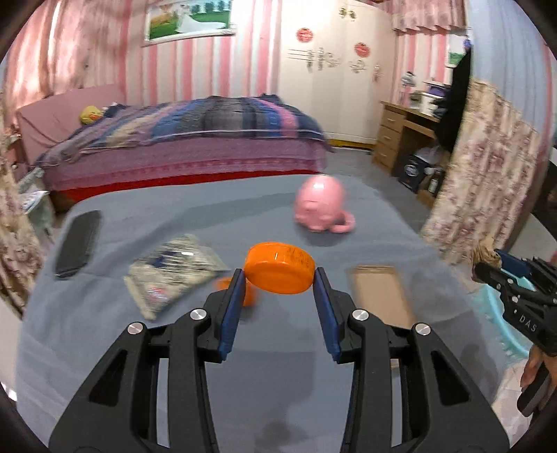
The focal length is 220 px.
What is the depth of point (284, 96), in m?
2.190
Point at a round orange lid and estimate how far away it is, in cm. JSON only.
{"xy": [277, 268], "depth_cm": 10.5}
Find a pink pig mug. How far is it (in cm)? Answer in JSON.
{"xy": [320, 199], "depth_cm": 32.1}
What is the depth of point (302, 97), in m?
2.226
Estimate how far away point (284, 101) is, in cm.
222.8
